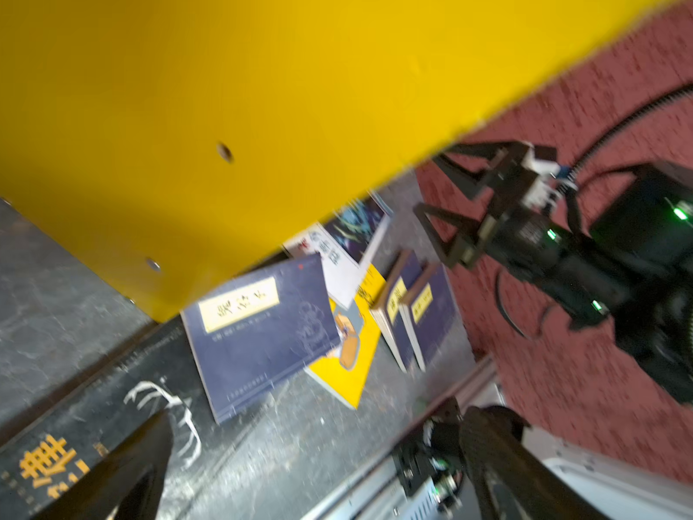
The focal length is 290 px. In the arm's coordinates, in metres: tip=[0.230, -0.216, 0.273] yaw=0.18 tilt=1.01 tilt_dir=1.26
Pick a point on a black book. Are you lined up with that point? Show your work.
Black book: at (53, 450)
Spot straight below the gripper: (157, 399)
Offset right in the image ~ -0.069 m
Offset up in the image ~ -0.032 m
Image right, in the arm's axes = (cos(yaw), sin(yaw)) = (cos(0.18), sin(0.18)) = (0.984, 0.179)
Image up, in the arm's axes = (-sin(yaw), cos(yaw)) = (-0.179, 0.984)
Move = offset right * image right + offset up * image up = -0.069 * (0.984, 0.179) + (-0.032) * (-0.179, 0.984) = (-0.062, -0.044) m
New position = tip + move = (0.230, -0.216) + (-0.062, -0.044) = (0.168, -0.260) m
Distance to move = sqrt((-0.062)**2 + (-0.044)**2) = 0.076 m
Lined up (within 0.02 m)? 0.076 >= 0.02, so no
